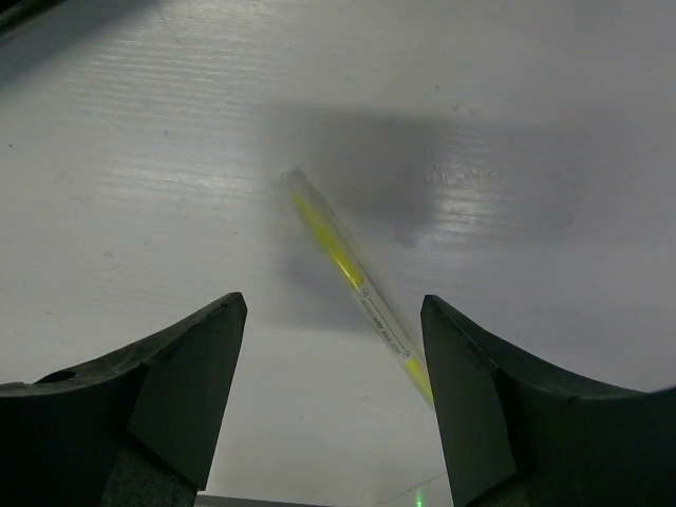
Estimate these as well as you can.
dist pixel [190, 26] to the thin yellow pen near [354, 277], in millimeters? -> approximately 106 mm
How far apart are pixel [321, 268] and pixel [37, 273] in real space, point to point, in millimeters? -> approximately 126 mm
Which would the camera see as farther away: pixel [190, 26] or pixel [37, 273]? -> pixel [37, 273]
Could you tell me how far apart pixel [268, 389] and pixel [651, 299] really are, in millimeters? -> approximately 183 mm
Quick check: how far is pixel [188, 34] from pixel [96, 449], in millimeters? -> approximately 117 mm
